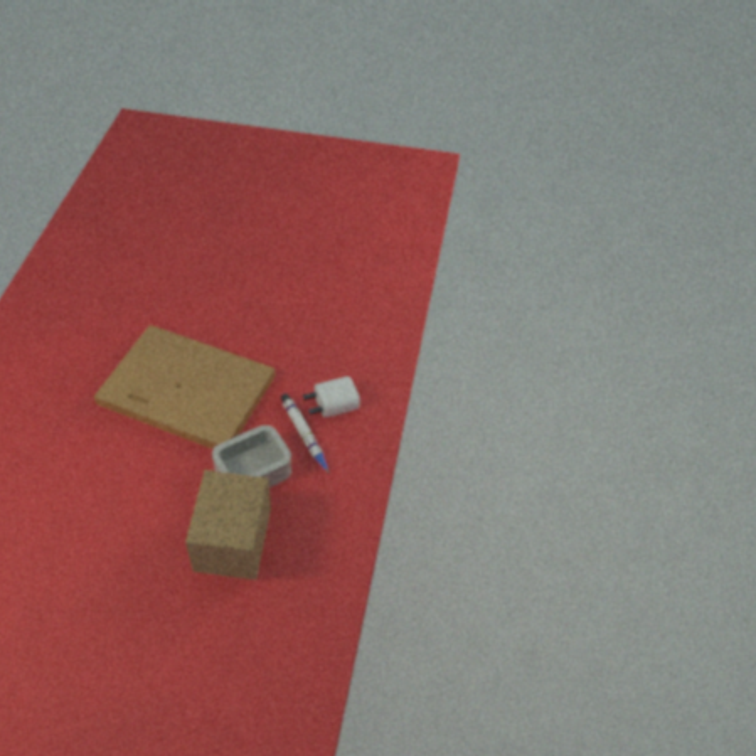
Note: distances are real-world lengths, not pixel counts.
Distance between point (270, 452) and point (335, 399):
96 mm
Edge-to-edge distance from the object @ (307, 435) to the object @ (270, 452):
28 mm
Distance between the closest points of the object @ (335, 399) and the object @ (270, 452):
52 mm
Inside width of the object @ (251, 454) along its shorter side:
45 mm
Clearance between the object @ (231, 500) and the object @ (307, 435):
74 mm
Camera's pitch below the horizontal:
50 degrees
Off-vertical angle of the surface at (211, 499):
90 degrees
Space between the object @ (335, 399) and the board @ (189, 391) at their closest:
46 mm
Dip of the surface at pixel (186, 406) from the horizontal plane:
0 degrees
